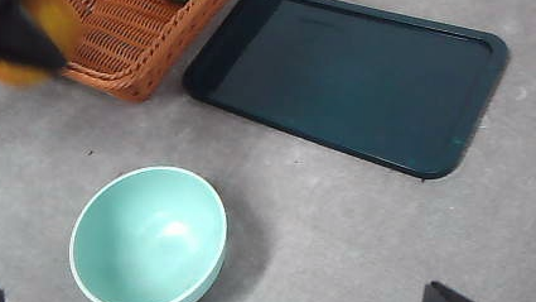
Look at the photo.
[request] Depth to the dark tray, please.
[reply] 527 mm
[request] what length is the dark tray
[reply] 269 mm
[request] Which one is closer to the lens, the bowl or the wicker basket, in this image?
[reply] the bowl
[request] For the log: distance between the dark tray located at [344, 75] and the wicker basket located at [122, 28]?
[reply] 248 mm
